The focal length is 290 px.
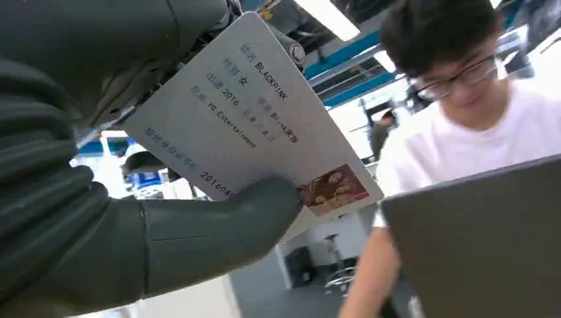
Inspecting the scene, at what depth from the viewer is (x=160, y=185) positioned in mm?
618
